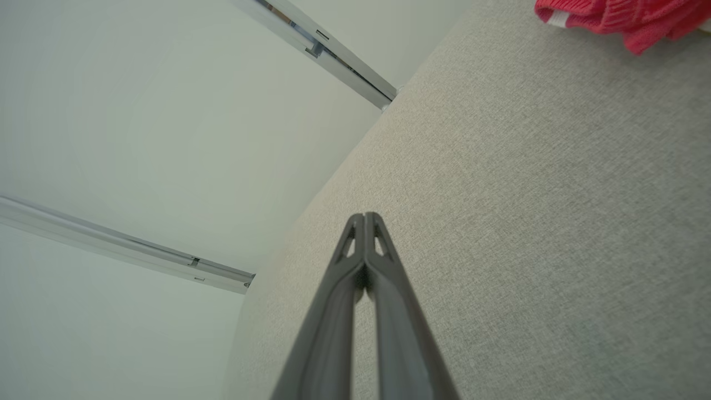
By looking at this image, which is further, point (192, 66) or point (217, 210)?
point (217, 210)

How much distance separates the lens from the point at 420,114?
0.342m

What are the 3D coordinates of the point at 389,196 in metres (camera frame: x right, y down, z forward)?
(0.042, -0.002, 0.318)

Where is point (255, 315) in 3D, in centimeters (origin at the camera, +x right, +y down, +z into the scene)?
(-20.0, 24.0, 55.5)

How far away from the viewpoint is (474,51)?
30.6cm

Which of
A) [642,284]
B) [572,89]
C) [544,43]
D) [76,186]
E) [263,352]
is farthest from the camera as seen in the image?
[76,186]

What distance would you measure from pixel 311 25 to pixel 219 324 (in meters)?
1.070

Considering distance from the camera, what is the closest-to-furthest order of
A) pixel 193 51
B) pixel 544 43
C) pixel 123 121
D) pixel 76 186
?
1. pixel 544 43
2. pixel 193 51
3. pixel 123 121
4. pixel 76 186

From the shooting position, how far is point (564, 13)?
0.195m

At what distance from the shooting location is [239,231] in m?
1.119

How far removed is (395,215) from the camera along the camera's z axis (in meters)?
0.294

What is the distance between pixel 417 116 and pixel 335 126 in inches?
21.06

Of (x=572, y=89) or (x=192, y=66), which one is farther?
(x=192, y=66)

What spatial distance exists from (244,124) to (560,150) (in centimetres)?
82.2

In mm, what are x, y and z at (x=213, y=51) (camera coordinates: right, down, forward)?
(-361, -377, 692)

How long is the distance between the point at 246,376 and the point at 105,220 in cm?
97.7

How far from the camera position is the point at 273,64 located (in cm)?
72.5

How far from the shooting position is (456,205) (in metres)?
0.231

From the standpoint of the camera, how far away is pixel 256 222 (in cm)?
109.2

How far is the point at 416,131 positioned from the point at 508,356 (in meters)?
0.246

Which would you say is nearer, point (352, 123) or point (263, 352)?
point (263, 352)

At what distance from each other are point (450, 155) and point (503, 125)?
52mm

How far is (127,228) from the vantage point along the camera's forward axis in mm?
1059
